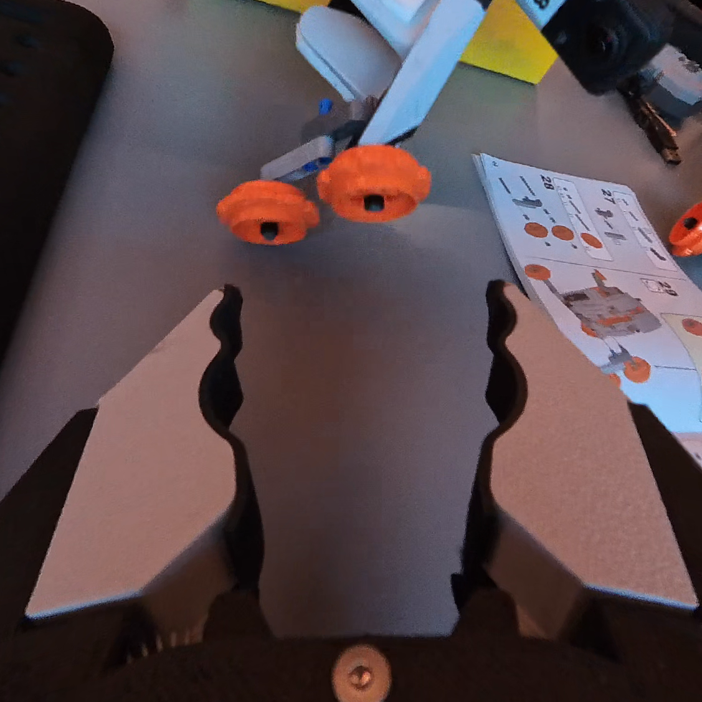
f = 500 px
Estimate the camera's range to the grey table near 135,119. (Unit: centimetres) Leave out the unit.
23.5
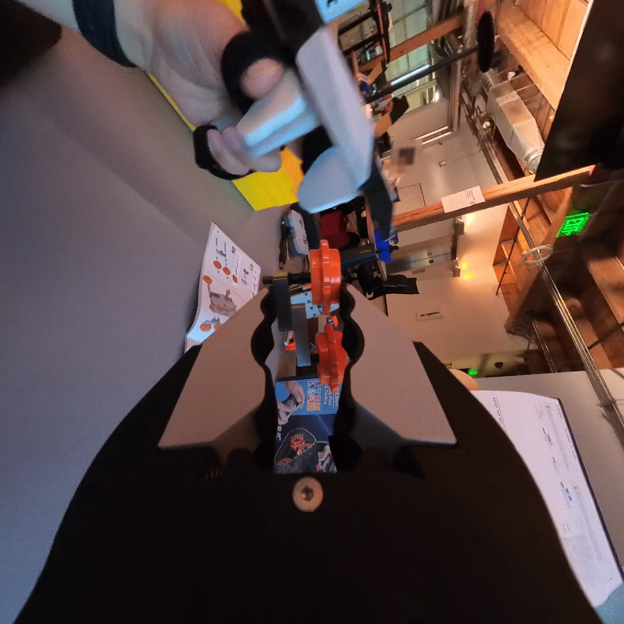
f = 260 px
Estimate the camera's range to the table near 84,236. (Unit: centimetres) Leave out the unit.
23.4
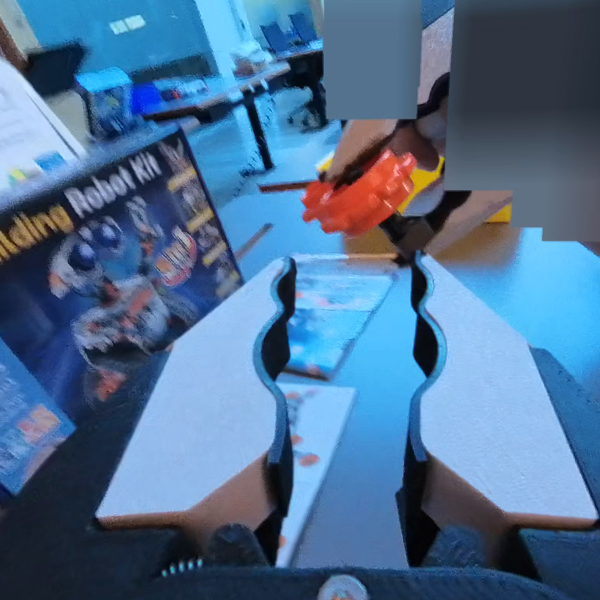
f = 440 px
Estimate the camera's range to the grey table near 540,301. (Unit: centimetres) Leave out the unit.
42.2
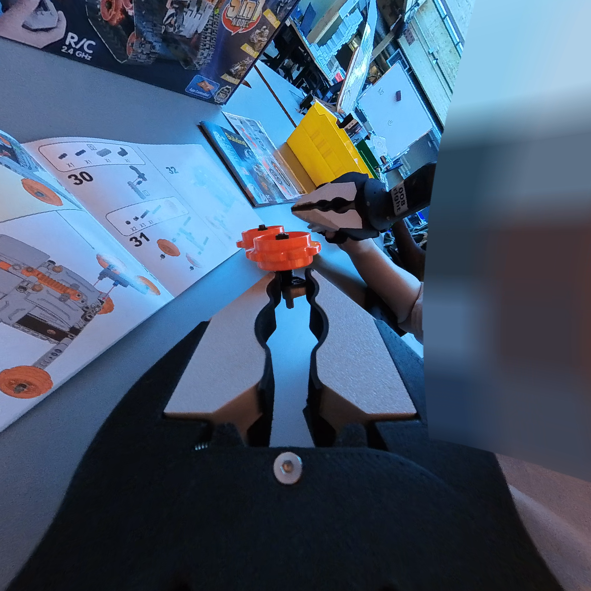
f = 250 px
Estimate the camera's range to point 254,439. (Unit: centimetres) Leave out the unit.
17.6
